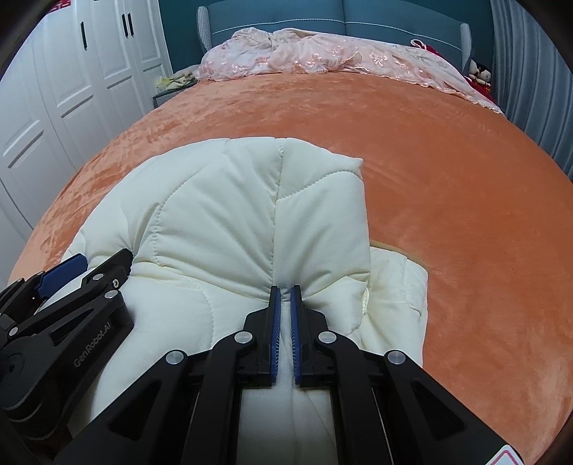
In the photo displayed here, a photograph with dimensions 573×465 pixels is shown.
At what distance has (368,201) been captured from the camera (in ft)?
0.667

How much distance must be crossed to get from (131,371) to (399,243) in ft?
0.659

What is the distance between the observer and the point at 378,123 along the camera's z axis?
1.099ft

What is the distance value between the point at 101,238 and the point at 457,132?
60.0cm

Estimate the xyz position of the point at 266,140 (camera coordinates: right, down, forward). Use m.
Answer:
(-0.013, -0.061, 0.127)

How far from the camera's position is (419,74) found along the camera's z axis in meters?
0.722

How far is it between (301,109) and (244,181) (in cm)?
36.0

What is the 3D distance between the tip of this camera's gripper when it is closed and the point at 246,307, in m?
0.029

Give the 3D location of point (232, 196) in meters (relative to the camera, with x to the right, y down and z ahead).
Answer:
(-0.031, -0.025, 0.120)

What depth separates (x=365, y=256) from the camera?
11.2cm

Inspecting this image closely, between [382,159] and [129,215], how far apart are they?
276mm

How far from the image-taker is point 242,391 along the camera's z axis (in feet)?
0.202

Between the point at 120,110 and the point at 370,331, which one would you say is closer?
the point at 370,331

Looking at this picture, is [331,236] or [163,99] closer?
[331,236]

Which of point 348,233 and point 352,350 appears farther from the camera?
point 348,233

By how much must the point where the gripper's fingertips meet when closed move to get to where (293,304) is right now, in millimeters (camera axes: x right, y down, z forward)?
(1, -6, -27)

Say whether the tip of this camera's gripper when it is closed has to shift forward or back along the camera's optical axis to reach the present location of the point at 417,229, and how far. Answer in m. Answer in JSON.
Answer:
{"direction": "forward", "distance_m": 0.047}

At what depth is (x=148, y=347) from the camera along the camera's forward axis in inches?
3.23

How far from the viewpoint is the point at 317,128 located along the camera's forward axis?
322 mm

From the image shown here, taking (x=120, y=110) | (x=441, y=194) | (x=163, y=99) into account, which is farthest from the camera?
(x=163, y=99)

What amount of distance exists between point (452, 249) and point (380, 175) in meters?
0.117

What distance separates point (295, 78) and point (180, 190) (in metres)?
0.836

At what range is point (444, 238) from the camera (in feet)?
0.544

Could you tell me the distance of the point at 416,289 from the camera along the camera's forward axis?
105mm

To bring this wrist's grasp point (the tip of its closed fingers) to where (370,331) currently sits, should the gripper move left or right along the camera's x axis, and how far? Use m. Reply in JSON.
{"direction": "right", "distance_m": 0.038}

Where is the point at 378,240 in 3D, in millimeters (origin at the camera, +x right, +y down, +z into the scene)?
(74, 0, 173)

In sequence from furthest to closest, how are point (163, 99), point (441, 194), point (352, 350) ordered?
point (163, 99) > point (441, 194) > point (352, 350)
